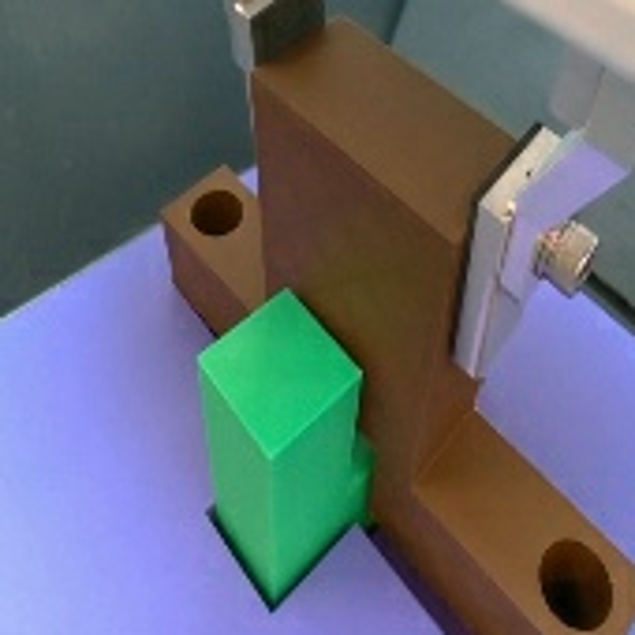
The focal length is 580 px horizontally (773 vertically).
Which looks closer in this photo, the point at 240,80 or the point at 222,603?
the point at 222,603

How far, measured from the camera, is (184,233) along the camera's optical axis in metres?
0.212

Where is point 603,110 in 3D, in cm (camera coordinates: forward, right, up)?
(8.9, 4.4, 2.4)

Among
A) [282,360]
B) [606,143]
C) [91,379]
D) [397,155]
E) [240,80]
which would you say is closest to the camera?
[606,143]

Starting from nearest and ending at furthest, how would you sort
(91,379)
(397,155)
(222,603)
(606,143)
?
(606,143), (397,155), (222,603), (91,379)

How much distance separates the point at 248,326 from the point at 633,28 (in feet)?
0.349

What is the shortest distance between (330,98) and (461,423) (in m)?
0.084

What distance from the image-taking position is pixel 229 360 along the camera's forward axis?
0.147m

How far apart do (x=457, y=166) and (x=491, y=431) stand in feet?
0.248

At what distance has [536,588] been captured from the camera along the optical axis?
14.8cm

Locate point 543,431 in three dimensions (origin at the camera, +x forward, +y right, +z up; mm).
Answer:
(208, 83, -31)

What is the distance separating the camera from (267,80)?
0.444 feet

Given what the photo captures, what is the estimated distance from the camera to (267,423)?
5.42 inches

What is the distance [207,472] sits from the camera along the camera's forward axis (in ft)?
0.632

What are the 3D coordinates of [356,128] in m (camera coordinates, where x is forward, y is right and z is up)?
(0.127, 0.009, 0.030)

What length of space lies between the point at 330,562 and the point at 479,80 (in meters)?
0.275

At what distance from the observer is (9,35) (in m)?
0.266

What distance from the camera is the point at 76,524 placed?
181 millimetres

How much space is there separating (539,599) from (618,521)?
0.062 m

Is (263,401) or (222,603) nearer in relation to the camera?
(263,401)

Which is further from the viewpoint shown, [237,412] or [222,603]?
[222,603]

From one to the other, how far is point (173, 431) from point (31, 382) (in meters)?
0.053

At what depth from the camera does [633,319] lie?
0.318 metres
